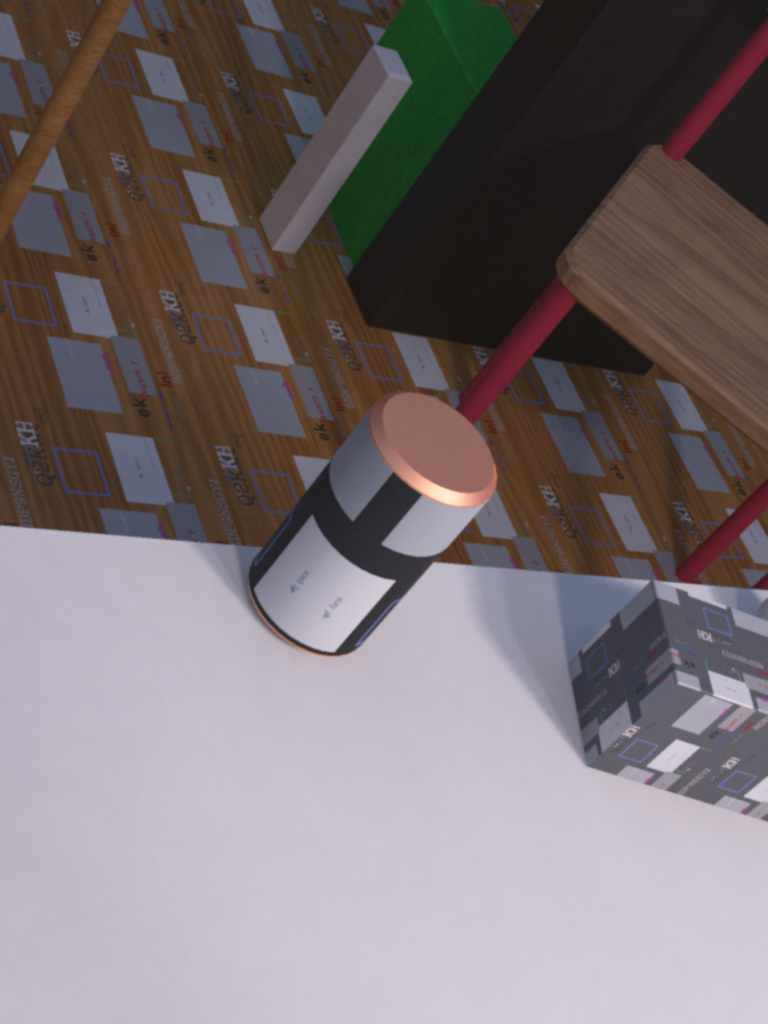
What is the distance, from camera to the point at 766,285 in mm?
2094

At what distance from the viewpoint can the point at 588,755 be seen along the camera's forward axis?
0.903 m

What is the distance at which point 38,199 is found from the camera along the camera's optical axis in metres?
2.247

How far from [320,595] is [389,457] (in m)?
0.082

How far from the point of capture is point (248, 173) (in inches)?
100.20

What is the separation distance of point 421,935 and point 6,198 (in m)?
1.422

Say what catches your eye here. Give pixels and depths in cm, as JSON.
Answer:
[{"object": "can", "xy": [371, 524], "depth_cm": 78.9}]

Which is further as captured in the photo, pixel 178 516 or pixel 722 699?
pixel 178 516

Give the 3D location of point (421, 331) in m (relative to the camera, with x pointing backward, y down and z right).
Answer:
(-2.497, -0.250, 0.052)

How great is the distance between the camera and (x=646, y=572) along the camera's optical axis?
7.975 feet

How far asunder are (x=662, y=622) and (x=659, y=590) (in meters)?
0.021

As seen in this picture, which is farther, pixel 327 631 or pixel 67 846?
pixel 327 631

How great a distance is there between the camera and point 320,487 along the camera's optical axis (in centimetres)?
81.0

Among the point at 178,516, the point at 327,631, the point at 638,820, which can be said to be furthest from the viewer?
the point at 178,516

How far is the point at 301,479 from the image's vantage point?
216.7 cm

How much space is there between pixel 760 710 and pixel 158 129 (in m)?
1.802

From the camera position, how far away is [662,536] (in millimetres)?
2509

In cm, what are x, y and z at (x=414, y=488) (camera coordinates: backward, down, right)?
(-77.2, -1.0, 1.3)
